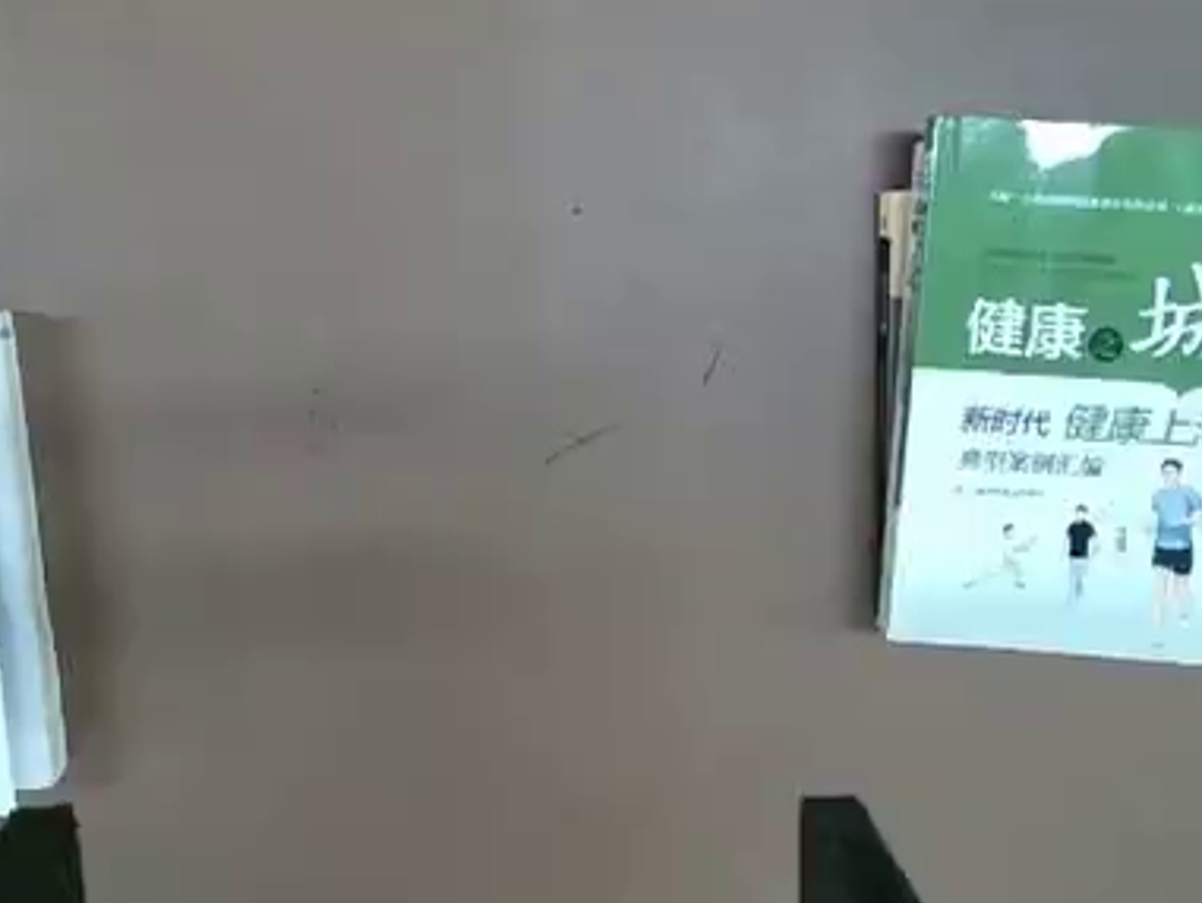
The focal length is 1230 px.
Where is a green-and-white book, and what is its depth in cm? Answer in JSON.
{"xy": [1112, 389], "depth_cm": 54.4}
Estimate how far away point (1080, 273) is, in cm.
54.0
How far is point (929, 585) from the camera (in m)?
0.56
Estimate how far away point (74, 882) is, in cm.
14.1
